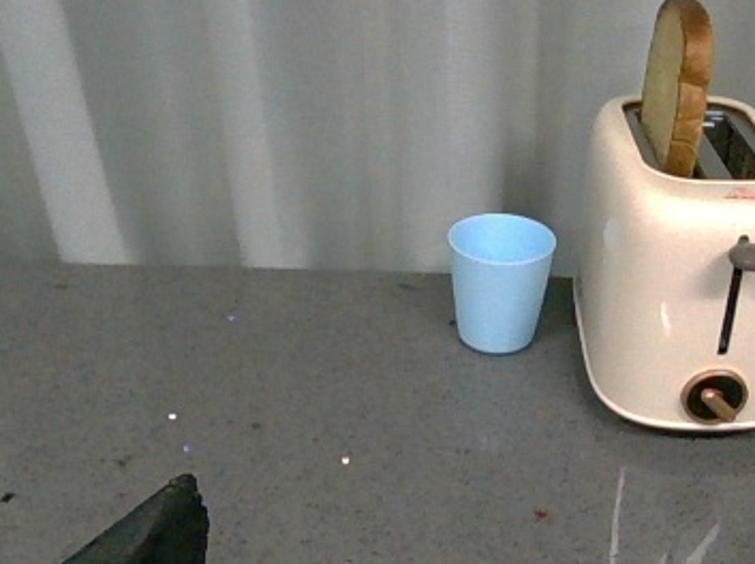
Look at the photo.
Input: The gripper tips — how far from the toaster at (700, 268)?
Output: roughly 402 millimeters
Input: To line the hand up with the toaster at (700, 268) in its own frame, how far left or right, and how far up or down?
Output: right: 117 millimeters, down: 142 millimeters
